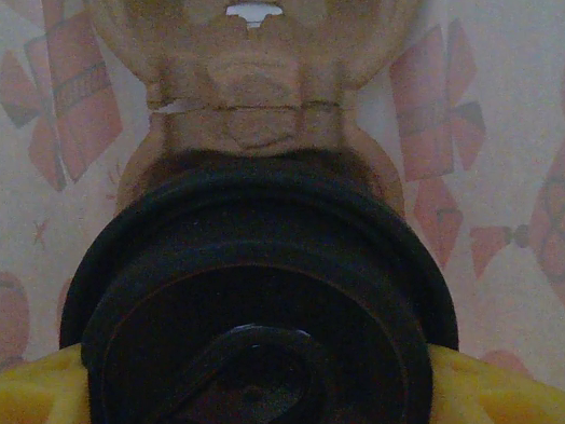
How far would I have to move to get from the spot at pixel (206, 295) to the black-lidded paper takeout coffee cup located at (259, 312) in a straight line? Roughly is fine.
Answer: Approx. 10 mm
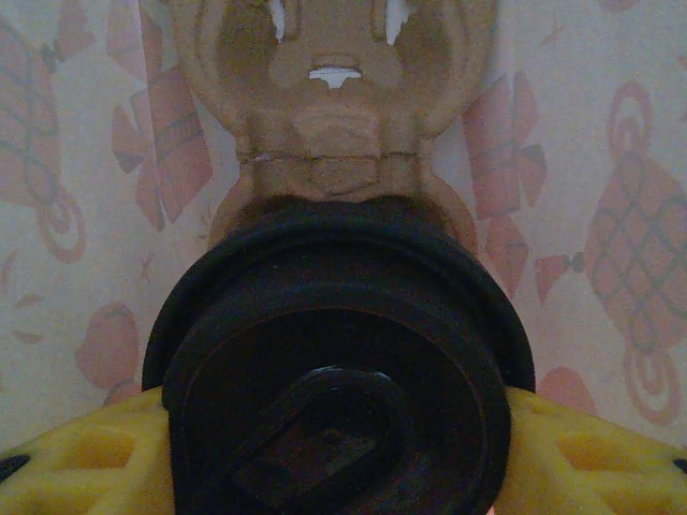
How far would I have to move to get from the spot at pixel (212, 449) to the spot at pixel (297, 351) in a straight line? Roughly is fine.
Answer: Approx. 23 mm
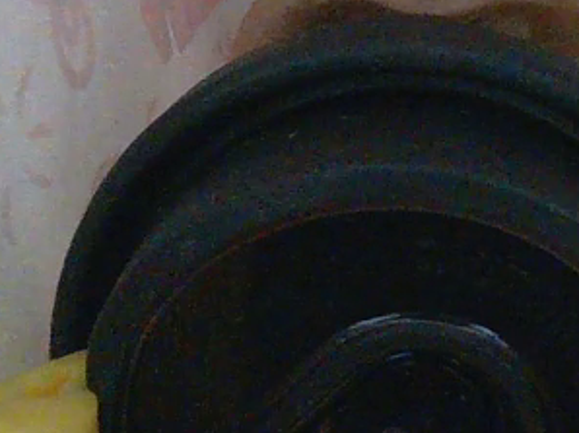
How far would I have to move to get from the coffee cup located at (405, 237) to the spot at pixel (362, 233) in a straight line? Roughly is fine.
Answer: Approx. 4 mm
